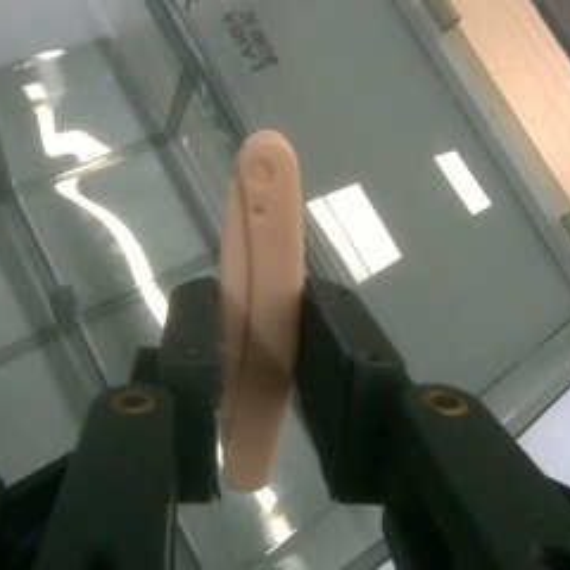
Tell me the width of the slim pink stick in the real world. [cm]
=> 1.3
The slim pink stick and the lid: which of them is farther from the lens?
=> lid
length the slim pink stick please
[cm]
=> 6.6
